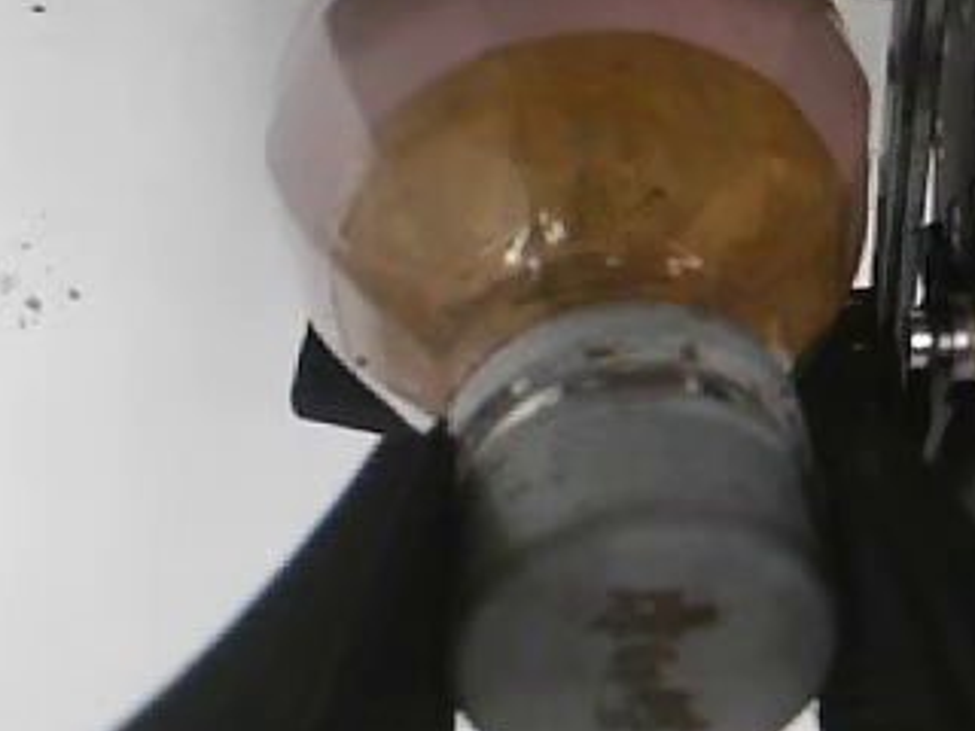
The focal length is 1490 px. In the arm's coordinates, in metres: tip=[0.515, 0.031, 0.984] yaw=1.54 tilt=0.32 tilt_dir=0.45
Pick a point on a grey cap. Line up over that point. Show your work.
Grey cap: at (644, 601)
Spot straight below the gripper: (647, 560)
Offset right in the picture ≈ -0.002 m
Offset up in the picture ≈ 0.013 m, ignoring height (the point only appears below the landing spot because of the viewpoint)
Picture right, in the arm's axes = (cos(yaw), sin(yaw)) = (cos(1.54), sin(1.54)) = (0.031, 1.000)
Picture up, in the arm's axes = (-sin(yaw), cos(yaw)) = (-1.000, 0.031)
Move = offset right * picture right + offset up * picture up = -0.002 * (0.031, 1.000) + 0.013 * (-1.000, 0.031) = (-0.013, -0.002) m
New position = tip + move = (0.515, 0.031) + (-0.013, -0.002) = (0.502, 0.029) m
Length of the move = sqrt((-0.013)^2 + (-0.002)^2) = 0.013 m
Lined up before the move (within 0.02 m)? 0.013 < 0.02, so yes
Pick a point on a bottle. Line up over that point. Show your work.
Bottle: at (571, 175)
Spot straight below the gripper: (647, 560)
Offset right in the picture ≈ -0.003 m
Offset up in the picture ≈ 0.018 m
Picture right, in the arm's axes = (cos(yaw), sin(yaw)) = (cos(1.54), sin(1.54)) = (0.031, 1.000)
Picture up, in the arm's axes = (-sin(yaw), cos(yaw)) = (-1.000, 0.031)
Move = offset right * picture right + offset up * picture up = -0.003 * (0.031, 1.000) + 0.018 * (-1.000, 0.031) = (-0.018, -0.002) m
New position = tip + move = (0.515, 0.031) + (-0.018, -0.002) = (0.497, 0.029) m
Length of the move = sqrt((-0.018)^2 + (-0.002)^2) = 0.018 m
Lined up before the move (within 0.02 m)? 0.018 < 0.02, so yes
